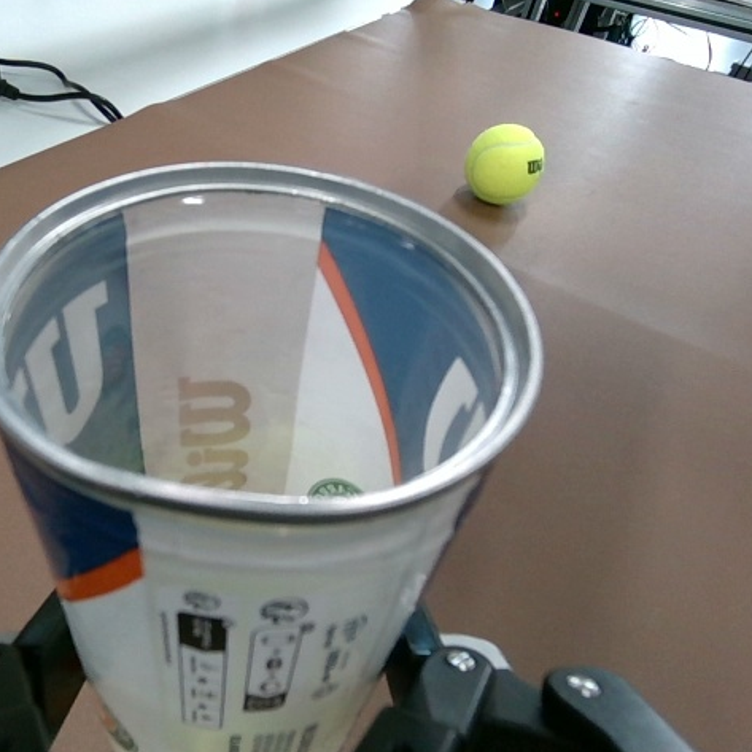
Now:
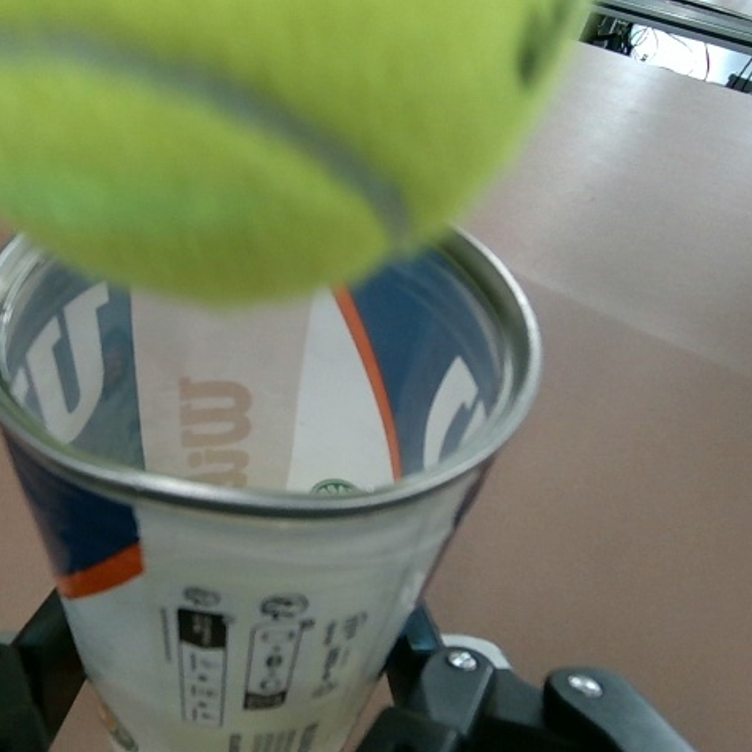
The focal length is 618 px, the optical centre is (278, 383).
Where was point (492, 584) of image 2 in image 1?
[492, 587]
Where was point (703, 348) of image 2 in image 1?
[707, 342]
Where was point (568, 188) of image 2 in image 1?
[567, 181]
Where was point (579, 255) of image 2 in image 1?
[579, 249]
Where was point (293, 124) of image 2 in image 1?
moved
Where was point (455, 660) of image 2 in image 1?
on the gripper
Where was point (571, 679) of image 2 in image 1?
on the gripper
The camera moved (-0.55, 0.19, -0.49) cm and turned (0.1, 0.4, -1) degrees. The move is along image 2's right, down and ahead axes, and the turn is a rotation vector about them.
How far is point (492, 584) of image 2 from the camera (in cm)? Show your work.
Match in image 1: (492, 587)
Lens distortion: small
Without the rotation = (492, 587) rotated by (-0.1, -0.4, 1) degrees = (484, 591)
Shift in x = 484 - 492 = -8 px, too small to triangulate
Depth by eye: about 29.6 cm
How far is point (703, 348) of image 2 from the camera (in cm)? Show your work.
Match in image 1: (707, 342)
Lens distortion: small
Without the rotation = (707, 342) rotated by (-0.1, -0.4, 1) degrees = (701, 351)
Shift in y = 351 - 348 = 3 px, too small to triangulate
Depth by eye: about 45.6 cm
